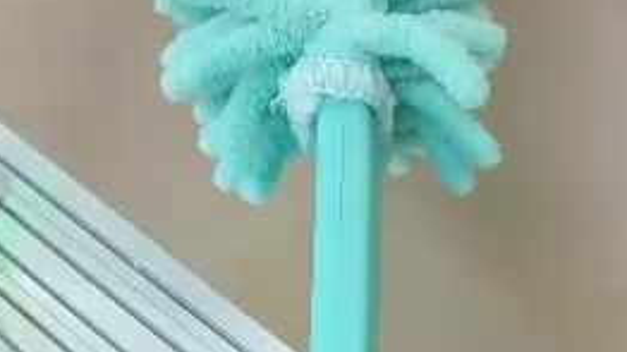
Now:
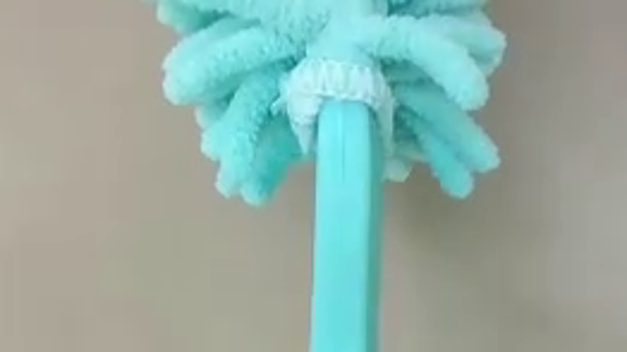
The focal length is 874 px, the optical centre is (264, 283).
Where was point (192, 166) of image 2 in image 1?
out of view
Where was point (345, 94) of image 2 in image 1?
moved
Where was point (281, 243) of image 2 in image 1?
out of view
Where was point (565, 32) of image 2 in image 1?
out of view
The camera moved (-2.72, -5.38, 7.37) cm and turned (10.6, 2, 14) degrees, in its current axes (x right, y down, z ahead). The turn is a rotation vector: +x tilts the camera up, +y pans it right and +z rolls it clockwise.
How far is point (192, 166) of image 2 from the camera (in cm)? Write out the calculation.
Same point in image 1: out of view, so can't triangulate
Estimated depth ~ 37.1 cm
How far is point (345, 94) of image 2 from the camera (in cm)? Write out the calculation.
Same point in image 1: it moved, so can't triangulate
Estimated depth ~ 12.6 cm
